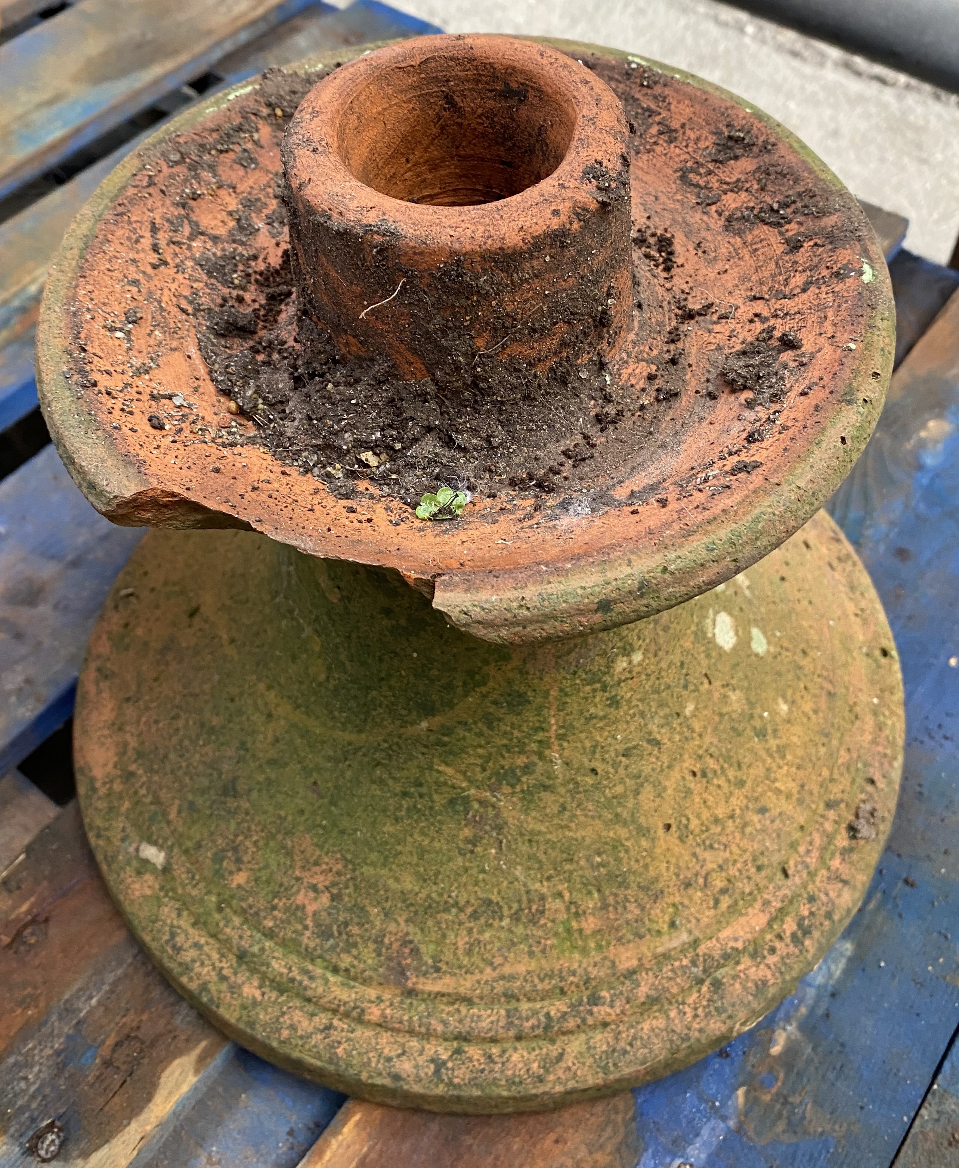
(1) How wide must the gripper open to fit around the cylindrical neck of urn?
A: 18.9 centimeters
B: 11.4 centimeters
C: 31.4 centimeters
D: 52.2 centimeters
Solution: B
